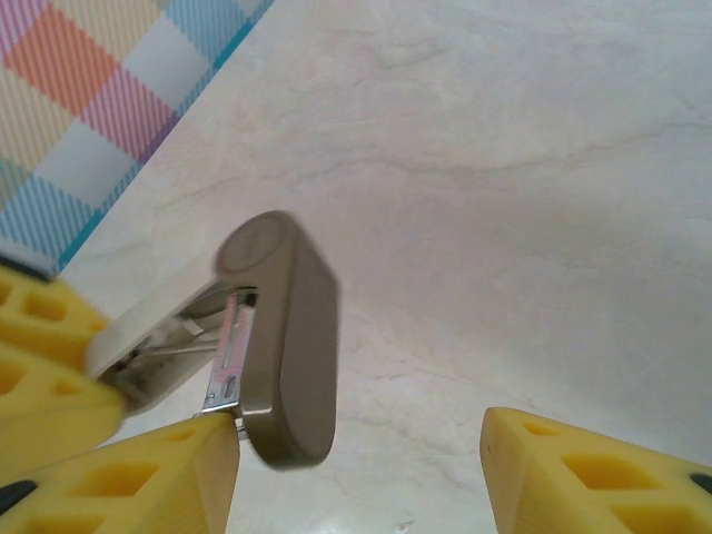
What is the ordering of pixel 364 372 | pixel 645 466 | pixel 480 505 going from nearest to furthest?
pixel 645 466 < pixel 480 505 < pixel 364 372

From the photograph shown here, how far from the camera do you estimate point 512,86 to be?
1.041ft

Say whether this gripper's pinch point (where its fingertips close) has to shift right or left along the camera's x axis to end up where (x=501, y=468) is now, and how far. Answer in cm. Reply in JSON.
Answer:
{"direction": "right", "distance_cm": 2.7}

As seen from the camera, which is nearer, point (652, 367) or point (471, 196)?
point (652, 367)

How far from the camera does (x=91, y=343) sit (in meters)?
0.120

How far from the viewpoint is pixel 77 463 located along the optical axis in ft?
0.224

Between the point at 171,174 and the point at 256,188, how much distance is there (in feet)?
0.518

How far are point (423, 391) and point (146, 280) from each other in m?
0.319

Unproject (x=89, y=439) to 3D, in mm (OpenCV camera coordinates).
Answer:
(-68, 45, 113)

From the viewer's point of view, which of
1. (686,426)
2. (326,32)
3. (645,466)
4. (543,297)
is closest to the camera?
(645,466)

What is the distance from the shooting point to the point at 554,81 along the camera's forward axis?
0.300 metres

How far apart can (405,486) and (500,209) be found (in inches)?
6.86

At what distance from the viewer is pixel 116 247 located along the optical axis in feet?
1.652

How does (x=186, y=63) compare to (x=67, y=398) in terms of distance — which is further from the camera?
(x=186, y=63)

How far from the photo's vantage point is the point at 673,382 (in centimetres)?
19.7

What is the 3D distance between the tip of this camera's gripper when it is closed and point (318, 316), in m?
0.028

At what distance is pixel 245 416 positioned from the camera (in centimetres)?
8.2

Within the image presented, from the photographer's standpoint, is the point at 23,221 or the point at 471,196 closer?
the point at 471,196

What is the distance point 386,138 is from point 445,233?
11.2cm

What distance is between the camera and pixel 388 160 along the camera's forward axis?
1.134ft

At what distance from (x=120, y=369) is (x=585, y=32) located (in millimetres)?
353

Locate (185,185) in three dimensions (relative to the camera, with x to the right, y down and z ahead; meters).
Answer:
(-0.185, -0.093, 0.486)

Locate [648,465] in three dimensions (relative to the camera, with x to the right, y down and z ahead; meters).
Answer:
(0.044, 0.029, 0.065)

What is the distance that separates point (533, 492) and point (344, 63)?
1.440 feet

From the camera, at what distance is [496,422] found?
0.273 feet

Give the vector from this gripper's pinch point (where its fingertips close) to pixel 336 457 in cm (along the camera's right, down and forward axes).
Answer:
(-1.0, 7.8, 16.7)

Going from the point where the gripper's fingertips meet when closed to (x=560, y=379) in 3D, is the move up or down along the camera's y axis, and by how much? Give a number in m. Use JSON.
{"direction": "down", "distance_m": 0.021}
